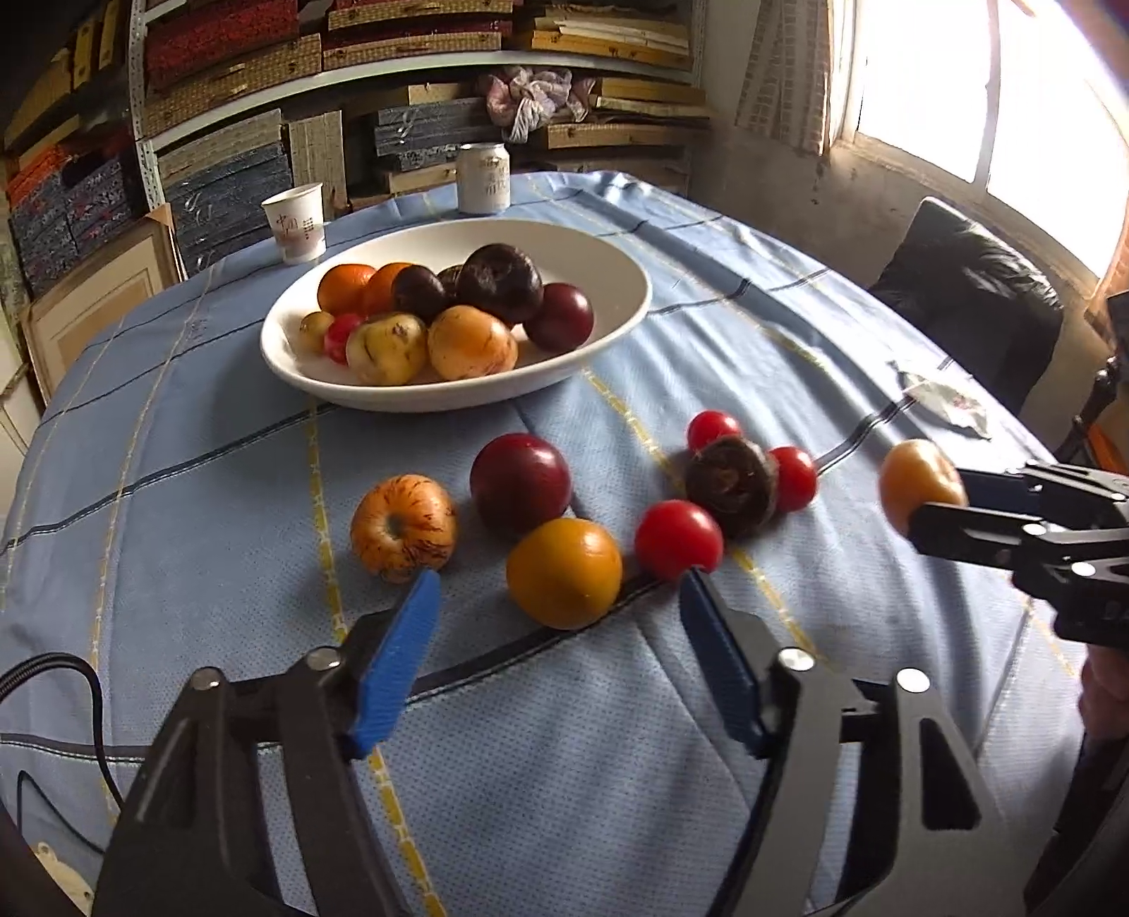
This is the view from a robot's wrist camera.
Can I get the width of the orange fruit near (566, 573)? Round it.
roughly 4 centimeters
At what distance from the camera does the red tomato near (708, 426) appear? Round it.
roughly 19 centimeters
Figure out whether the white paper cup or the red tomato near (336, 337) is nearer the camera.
the red tomato
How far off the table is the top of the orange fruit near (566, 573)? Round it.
roughly 3 centimeters
